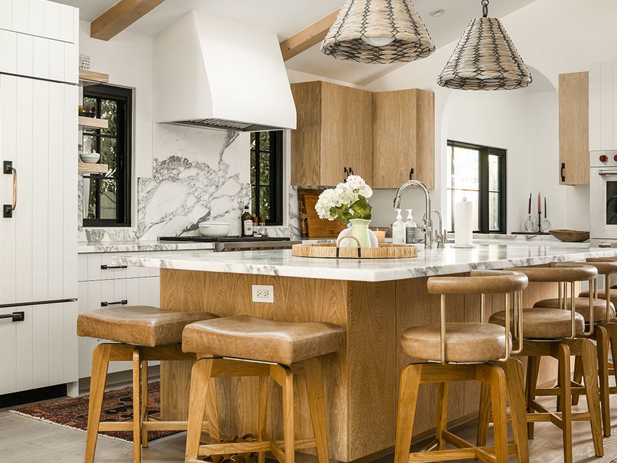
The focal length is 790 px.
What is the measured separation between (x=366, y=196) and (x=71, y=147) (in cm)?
187

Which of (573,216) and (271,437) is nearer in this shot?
(271,437)

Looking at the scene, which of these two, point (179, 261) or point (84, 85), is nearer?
point (179, 261)

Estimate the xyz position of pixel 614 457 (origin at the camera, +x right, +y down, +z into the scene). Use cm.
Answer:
(131, 97, 337)

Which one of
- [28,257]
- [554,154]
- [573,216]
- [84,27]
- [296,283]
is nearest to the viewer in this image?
[296,283]

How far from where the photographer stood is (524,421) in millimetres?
2905

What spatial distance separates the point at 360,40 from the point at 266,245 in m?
2.78

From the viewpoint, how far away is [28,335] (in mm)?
4286

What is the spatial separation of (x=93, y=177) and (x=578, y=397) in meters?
3.51

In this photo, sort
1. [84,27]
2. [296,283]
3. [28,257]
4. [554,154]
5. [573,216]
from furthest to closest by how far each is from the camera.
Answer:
[554,154] > [573,216] > [84,27] > [28,257] > [296,283]

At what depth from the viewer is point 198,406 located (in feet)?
9.18

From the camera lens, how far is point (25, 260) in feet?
14.0

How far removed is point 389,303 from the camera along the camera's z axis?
319 cm

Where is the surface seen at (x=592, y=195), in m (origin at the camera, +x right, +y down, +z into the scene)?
(2.16, -0.27, 5.99)

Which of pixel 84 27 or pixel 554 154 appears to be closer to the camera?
pixel 84 27

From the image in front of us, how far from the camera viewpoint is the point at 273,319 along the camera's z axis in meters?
3.23

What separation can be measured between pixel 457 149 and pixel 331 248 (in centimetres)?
624

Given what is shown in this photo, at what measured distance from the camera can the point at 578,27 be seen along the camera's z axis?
21.6 feet

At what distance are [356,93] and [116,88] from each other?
241cm

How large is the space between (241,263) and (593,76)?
13.2ft

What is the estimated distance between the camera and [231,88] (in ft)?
18.8

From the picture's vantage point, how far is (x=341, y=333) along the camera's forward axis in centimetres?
290

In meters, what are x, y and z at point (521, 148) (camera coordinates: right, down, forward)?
(2.75, -1.08, 10.17)
